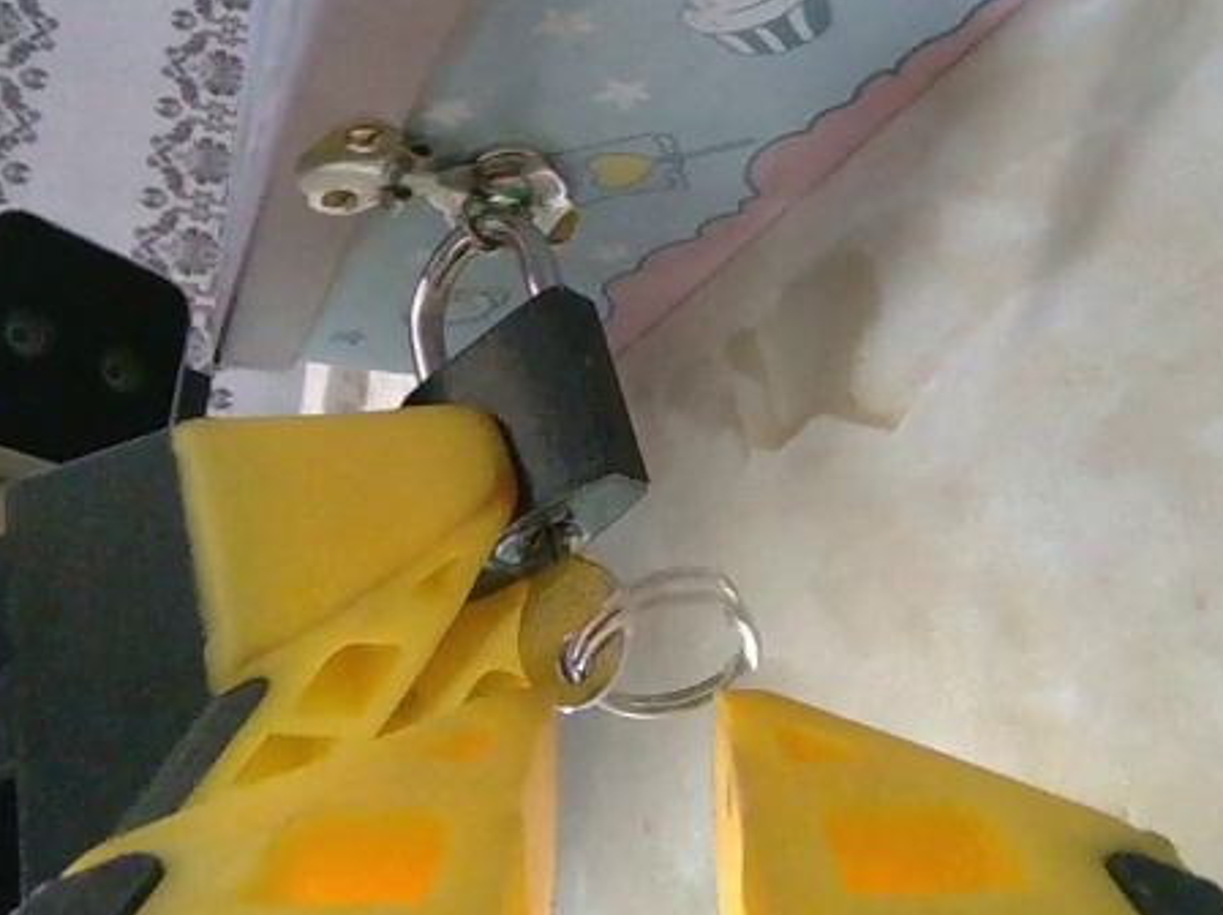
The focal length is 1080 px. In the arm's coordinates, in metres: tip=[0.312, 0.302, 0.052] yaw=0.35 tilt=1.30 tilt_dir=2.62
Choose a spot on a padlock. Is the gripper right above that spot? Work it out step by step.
Padlock: at (540, 374)
Going straight down, the gripper lands at: (1019, 742)
Error right in the image ~ -0.026 m
Error up in the image ~ 0.042 m
Image right, in the arm's axes = (cos(yaw), sin(yaw)) = (cos(0.35), sin(0.35)) = (0.939, 0.343)
Image up, in the arm's axes = (-sin(yaw), cos(yaw)) = (-0.343, 0.939)
Move = error right * image right + error up * image up = -0.026 * (0.939, 0.343) + 0.042 * (-0.343, 0.939) = (-0.039, 0.031) m
Goal = tip + move = (0.312, 0.302) + (-0.039, 0.031) = (0.273, 0.333) m
Distance to move = sqrt((-0.039)**2 + 0.031**2) = 0.050 m
Lined up (within 0.02 m)? 0.050 >= 0.02, so no
